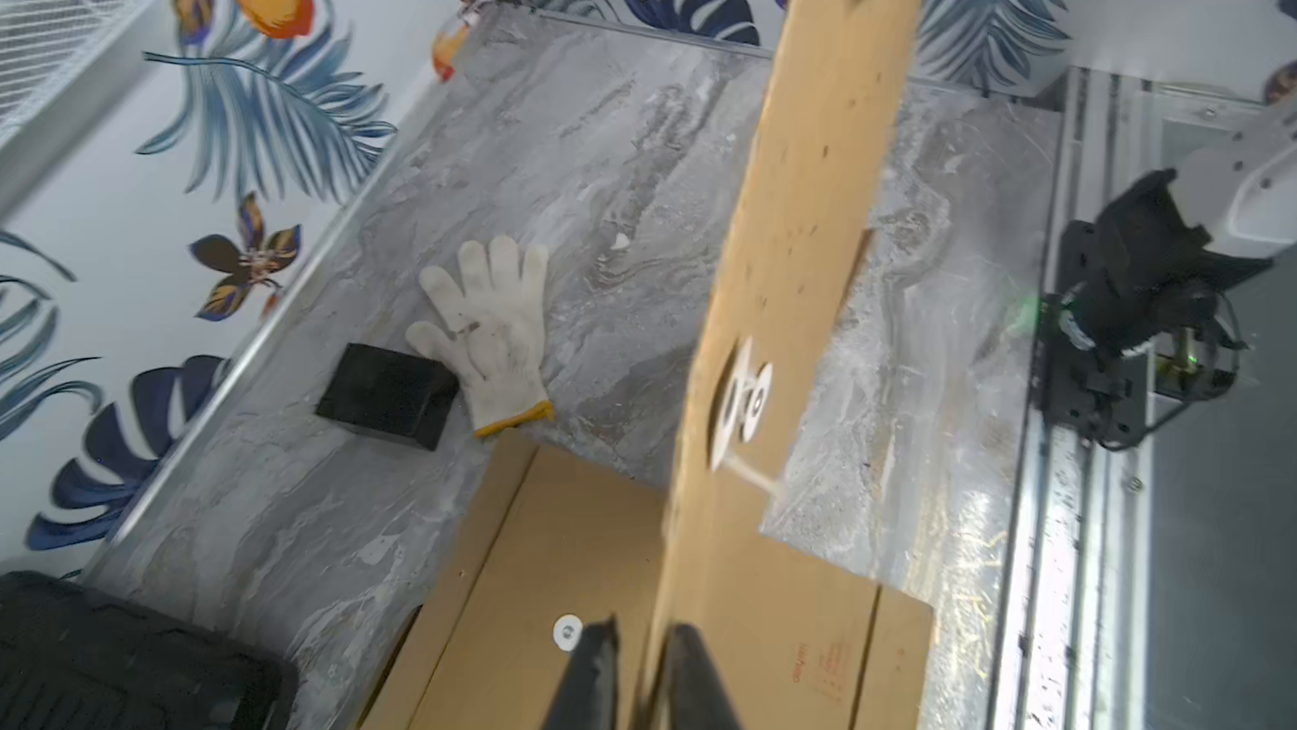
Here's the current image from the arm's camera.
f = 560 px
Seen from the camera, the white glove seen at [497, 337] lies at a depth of 55 cm.
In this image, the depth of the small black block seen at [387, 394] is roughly 50 cm.
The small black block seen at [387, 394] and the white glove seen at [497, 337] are 11 cm apart.
